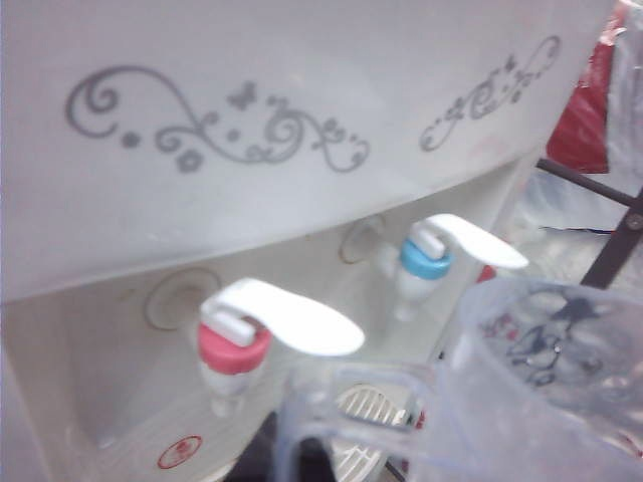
Seen from the camera, the blue-collared tap @ <427, 259> lies at a depth of 214 mm.
Of the spot at pixel <574, 248> and the spot at pixel <263, 145>, the one farther from the camera is the spot at pixel <574, 248>.
Taking depth into account, the spot at pixel <161, 234> and the blue-collared tap @ <427, 259> are 132 mm apart.
The distance between the lens and the spot at pixel <143, 373> is 207 mm.
